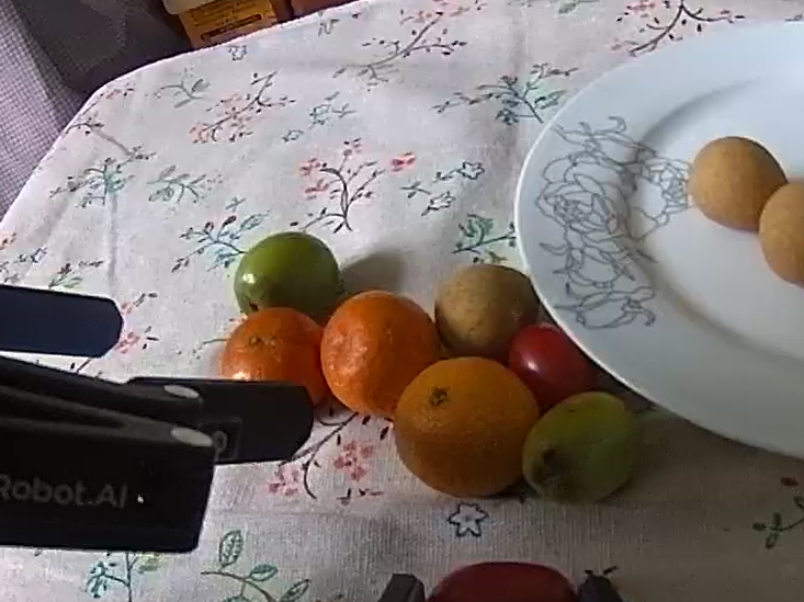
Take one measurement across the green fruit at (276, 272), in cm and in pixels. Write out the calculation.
True span ≈ 3.4 cm
Endpoints: (234, 268), (342, 279)
Apparent span = sqrt((342 - 234)^2 + (279 - 268)^2) = 109 px
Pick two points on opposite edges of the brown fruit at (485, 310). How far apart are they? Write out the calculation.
True span ≈ 2.9 cm
Endpoints: (434, 305), (541, 317)
Apparent span = sqrt((541 - 434)^2 + (317 - 305)^2) = 108 px
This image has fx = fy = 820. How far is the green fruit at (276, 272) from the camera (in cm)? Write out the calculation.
Depth = focal length * true span / apparent span = 820 * 3.4 / 109 = 25.6 cm
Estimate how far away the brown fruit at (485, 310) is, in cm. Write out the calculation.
Depth = focal length * true span / apparent span = 820 * 2.9 / 108 = 22.0 cm
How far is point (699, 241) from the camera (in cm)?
23.3
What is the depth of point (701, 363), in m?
0.20
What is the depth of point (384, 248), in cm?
26.7
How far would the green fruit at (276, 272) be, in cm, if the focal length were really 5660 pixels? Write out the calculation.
Depth = focal length * true span / apparent span = 5660 * 3.4 / 109 = 176.6 cm
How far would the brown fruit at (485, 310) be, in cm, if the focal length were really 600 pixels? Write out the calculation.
Depth = focal length * true span / apparent span = 600 * 2.9 / 108 = 16.1 cm
